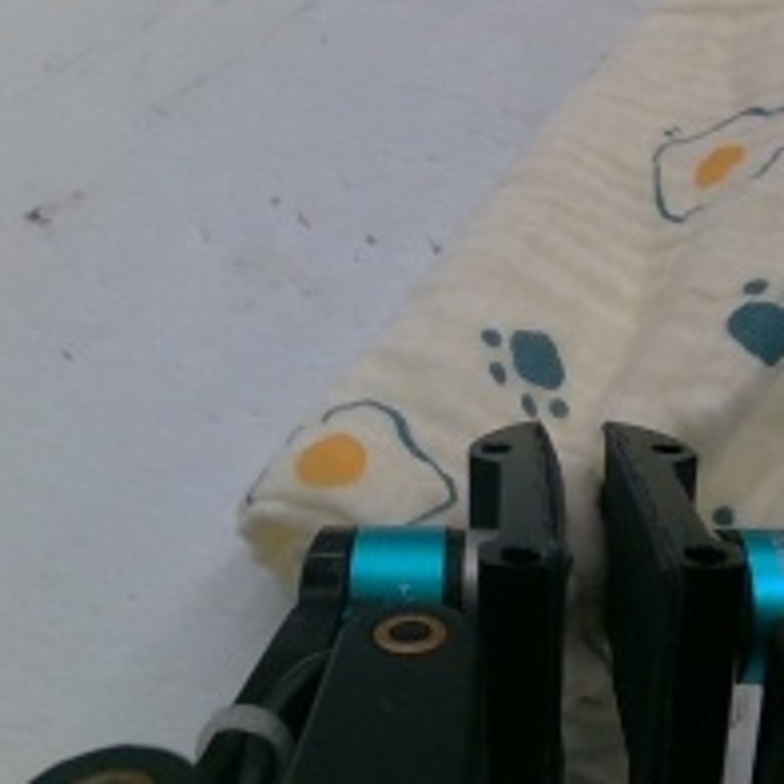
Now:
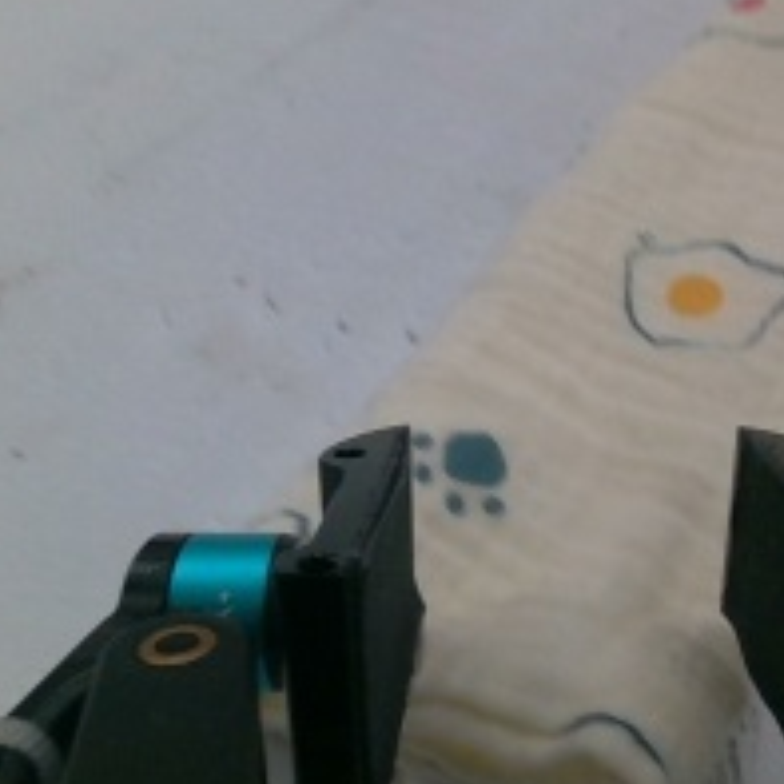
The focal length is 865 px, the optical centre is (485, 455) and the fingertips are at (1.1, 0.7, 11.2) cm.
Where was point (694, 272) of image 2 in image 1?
[718, 147]
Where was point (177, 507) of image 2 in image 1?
[215, 403]
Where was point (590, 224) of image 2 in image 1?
[618, 125]
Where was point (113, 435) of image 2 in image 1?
[155, 338]
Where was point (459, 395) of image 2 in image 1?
[515, 288]
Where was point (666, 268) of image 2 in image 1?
[693, 154]
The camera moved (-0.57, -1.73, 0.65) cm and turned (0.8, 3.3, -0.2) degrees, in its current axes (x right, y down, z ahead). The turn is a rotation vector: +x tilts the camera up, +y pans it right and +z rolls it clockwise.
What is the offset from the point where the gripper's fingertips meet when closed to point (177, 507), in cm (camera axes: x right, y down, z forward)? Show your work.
Same point in image 1: (215, 403)
Lens distortion: small
With the camera's turn undone = (215, 403) rotated by (-0.8, -3.3, 0.2) degrees = (160, 413)
Parallax in y = 413 − 507 = -94 px
Pixels from centre = 413 − 455 = -42 px
Depth = (focal length × move down − pixels from centre × move ahead) / parallax = (865 × (-1.73) − (-42) × 0.65) / (-94) = (-1496.45 − (-27.3)) / (-94) = -1469.15 / (-94) = 15.6 cm
Right of the camera = (x − centre x) × depth / focal length = (177 − 485) × 15.6 / 865 = -5.6 cm
Down from the camera = (y − centre y) × depth / focal length = (507 − 455) × 15.6 / 865 = 0.9 cm
Offset = (right, down, depth) − fingertips = (-5.6, 0.9, 15.6) − (1.1, 0.7, 11.2) = (-6.7, 0.2, 4.4) cm
Between the fingers? no
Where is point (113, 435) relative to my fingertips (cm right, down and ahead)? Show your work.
Same point in image 1: (155, 338)
Lens distortion: small
With the camera's turn undone = (155, 338) rotated by (-0.8, -3.3, 0.2) degrees = (98, 346)
Parallax in y = 346 − 435 = -89 px
Pixels from centre = 346 − 455 = -109 px
Depth = (focal length × move down − pixels from centre × move ahead) / parallax = (865 × (-1.73) − (-109) × 0.65) / (-89) = (-1496.45 − (-70.85)) / (-89) = -1425.6 / (-89) = 16.0 cm
Right of the camera = (x − centre x) × depth / focal length = (113 − 485) × 16.0 / 865 = -6.9 cm
Down from the camera = (y − centre y) × depth / focal length = (435 − 455) × 16.0 / 865 = -0.4 cm
Offset = (right, down, depth) − fingertips = (-6.9, -0.4, 16.0) − (1.1, 0.7, 11.2) = (-8.0, -1.1, 4.8) cm
Between the fingers? no
